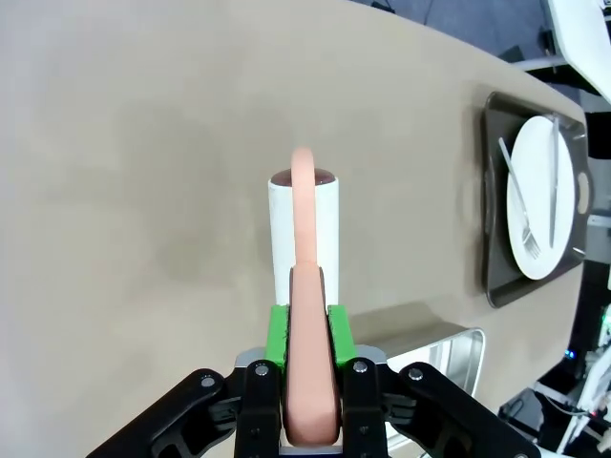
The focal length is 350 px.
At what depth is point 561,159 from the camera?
1.558 ft

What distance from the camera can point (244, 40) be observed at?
0.262 metres

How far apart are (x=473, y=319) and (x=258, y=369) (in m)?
0.419

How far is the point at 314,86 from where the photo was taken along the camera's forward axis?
0.295 metres

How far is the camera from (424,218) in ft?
1.209

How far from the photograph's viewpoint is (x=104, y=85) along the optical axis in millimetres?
221

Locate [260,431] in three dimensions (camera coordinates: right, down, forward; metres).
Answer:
(-0.012, 0.052, 0.081)

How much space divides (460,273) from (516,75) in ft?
1.071

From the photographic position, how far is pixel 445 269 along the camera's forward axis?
39.4 cm

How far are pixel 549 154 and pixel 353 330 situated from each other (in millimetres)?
433

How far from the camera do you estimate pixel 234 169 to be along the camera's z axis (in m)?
0.276

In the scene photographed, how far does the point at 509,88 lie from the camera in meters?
0.422

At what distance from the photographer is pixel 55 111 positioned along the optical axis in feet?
0.679

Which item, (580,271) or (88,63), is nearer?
(88,63)

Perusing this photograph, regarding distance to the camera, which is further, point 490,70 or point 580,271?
point 580,271

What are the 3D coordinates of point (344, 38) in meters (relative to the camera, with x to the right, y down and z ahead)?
(0.039, -0.191, 0.300)

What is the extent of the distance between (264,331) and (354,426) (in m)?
0.232

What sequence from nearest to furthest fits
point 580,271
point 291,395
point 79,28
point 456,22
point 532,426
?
point 291,395
point 79,28
point 580,271
point 456,22
point 532,426

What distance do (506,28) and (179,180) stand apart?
2250 millimetres

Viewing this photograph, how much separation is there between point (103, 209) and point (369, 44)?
292 millimetres

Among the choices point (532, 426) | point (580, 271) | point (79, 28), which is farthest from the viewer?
point (532, 426)

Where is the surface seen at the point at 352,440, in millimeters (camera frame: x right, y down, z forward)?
(12, 52, 76)

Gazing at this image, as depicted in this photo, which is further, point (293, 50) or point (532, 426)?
point (532, 426)
